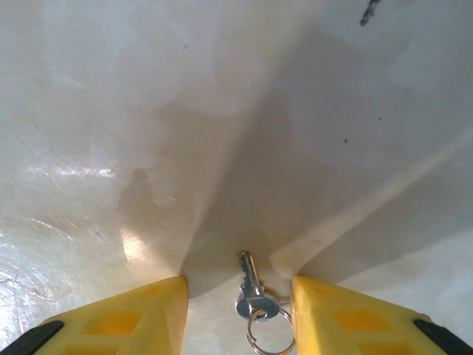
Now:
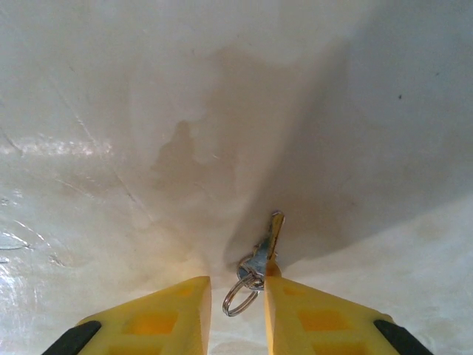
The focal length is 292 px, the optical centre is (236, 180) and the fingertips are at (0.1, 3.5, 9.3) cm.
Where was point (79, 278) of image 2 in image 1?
[59, 309]
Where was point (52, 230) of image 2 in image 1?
[32, 265]
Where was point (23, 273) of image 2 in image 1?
[8, 304]
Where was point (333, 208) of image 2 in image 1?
[297, 245]
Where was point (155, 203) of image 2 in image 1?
[123, 241]
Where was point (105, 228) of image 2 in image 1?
[79, 264]
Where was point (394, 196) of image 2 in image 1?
[357, 233]
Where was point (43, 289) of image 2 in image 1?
[28, 319]
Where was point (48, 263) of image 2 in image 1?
[30, 295]
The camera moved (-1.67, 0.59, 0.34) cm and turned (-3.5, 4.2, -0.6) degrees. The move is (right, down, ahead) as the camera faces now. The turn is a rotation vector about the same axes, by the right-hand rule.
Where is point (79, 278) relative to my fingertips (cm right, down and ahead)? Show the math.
In image 1: (59, 309)
Lens distortion: small
Corrected for the turn = (59, 309) rotated by (3.5, -4.2, 0.6) degrees = (32, 292)
Parallax in x = 32 - 79 = -47 px
Pixels from centre = 32 - 236 = -204 px
Depth = (focal length * move right - pixels from centre * move ahead) / parallax = (292 * (-1.67) - (-204) * 0.34) / (-47) = (-487.64 - (-69.36)) / (-47) = -418.28 / (-47) = 8.9 cm
Right of the camera = (x - centre x) * depth / focal length = (79 - 236) * 8.9 / 292 = -4.8 cm
Down from the camera = (y - centre y) * depth / focal length = (278 - 180) * 8.9 / 292 = 3.0 cm
From the fingertips = (right, down, depth) - fingertips = (-4.8, 3.0, 8.9) - (0.1, 3.5, 9.3) = (-4.9, -0.5, -0.4) cm
Between the fingers? maybe
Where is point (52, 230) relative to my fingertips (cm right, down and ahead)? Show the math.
In image 1: (32, 265)
Lens distortion: small
Corrected for the turn = (32, 265) rotated by (3.5, -4.2, 0.6) degrees = (1, 248)
Parallax in x = 1 - 52 = -51 px
Pixels from centre = 1 - 236 = -235 px
Depth = (focal length * move right - pixels from centre * move ahead) / parallax = (292 * (-1.67) - (-235) * 0.34) / (-51) = (-487.64 - (-79.9)) / (-51) = -407.74 / (-51) = 8.0 cm
Right of the camera = (x - centre x) * depth / focal length = (52 - 236) * 8.0 / 292 = -5.0 cm
Down from the camera = (y - centre y) * depth / focal length = (230 - 180) * 8.0 / 292 = 1.4 cm
From the fingertips = (right, down, depth) - fingertips = (-5.0, 1.4, 8.0) - (0.1, 3.5, 9.3) = (-5.1, -2.1, -1.3) cm
Between the fingers? no
